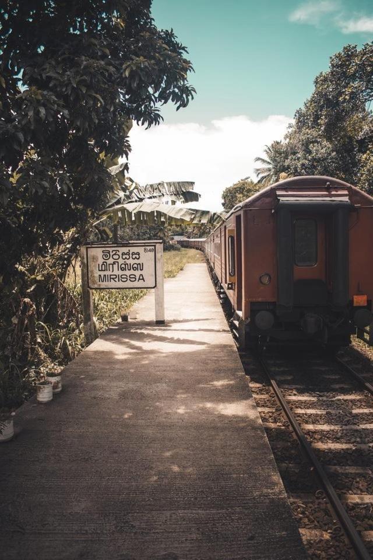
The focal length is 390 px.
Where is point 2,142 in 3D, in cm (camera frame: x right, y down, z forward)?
(-185, -138, 390)

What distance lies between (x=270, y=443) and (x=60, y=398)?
2592 mm

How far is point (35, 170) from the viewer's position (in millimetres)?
4215

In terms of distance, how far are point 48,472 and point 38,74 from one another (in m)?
3.94

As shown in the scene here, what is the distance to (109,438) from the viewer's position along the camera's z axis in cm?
378

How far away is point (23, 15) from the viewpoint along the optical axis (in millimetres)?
4379

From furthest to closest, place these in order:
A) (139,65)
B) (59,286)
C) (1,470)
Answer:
(59,286)
(139,65)
(1,470)

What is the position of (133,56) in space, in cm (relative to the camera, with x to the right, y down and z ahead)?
(-65, -273, 477)

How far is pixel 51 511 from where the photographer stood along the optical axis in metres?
2.73

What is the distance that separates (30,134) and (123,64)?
1.55 m

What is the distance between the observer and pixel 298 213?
6.68m

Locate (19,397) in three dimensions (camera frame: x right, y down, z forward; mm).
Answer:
(-2690, 1892, 6270)

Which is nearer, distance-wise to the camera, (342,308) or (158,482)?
(158,482)

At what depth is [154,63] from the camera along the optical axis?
16.3ft

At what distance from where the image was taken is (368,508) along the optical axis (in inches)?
131

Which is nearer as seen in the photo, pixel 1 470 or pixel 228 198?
pixel 1 470

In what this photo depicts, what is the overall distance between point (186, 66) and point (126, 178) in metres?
7.17

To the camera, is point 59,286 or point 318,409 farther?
point 59,286

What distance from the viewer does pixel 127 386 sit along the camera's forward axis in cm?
521

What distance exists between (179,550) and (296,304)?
191 inches

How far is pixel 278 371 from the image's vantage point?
697 centimetres

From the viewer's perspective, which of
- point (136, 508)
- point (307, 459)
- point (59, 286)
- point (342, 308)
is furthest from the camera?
point (59, 286)

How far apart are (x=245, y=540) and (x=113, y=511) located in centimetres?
92
